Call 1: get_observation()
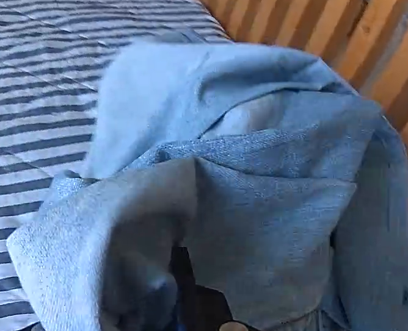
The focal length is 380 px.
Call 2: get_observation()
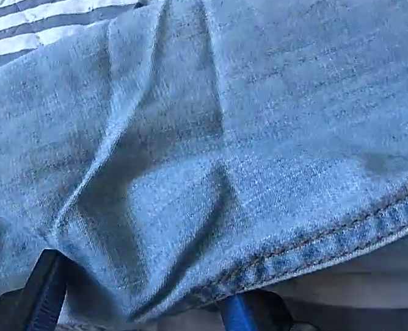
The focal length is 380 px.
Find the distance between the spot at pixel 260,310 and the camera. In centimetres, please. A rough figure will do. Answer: approx. 9 centimetres
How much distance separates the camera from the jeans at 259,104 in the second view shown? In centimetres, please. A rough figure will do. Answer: approx. 11 centimetres
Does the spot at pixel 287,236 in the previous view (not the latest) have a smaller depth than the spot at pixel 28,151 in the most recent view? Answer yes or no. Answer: no
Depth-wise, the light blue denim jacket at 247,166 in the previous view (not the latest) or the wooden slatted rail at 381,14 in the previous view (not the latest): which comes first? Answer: the light blue denim jacket
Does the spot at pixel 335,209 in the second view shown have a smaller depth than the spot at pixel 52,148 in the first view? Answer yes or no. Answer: yes
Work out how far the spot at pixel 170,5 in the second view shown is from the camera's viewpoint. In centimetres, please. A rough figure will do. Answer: approx. 11 centimetres
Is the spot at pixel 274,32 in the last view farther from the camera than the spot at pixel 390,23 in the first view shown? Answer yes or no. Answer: no
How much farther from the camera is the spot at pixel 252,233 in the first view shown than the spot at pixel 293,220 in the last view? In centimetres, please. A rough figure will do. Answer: 5 centimetres
